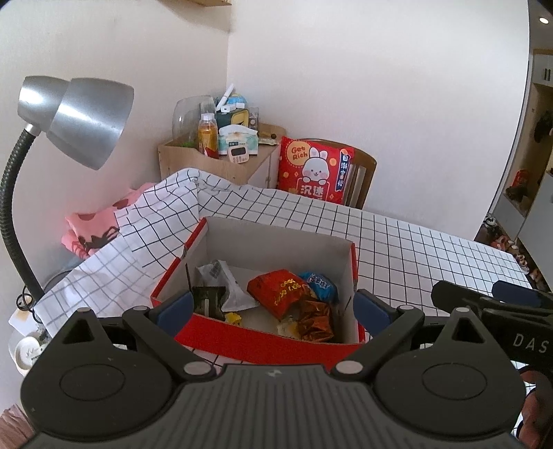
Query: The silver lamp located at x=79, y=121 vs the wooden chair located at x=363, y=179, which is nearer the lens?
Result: The silver lamp.
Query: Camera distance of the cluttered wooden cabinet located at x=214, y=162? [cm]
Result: Approximately 78.1 cm.
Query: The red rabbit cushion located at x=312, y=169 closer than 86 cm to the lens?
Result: No.
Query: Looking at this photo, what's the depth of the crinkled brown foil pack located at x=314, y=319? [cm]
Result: Approximately 34.6 cm.
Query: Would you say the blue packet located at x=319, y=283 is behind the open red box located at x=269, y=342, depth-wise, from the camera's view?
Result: Yes.
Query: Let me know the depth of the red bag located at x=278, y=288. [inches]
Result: Approximately 15.5 in.
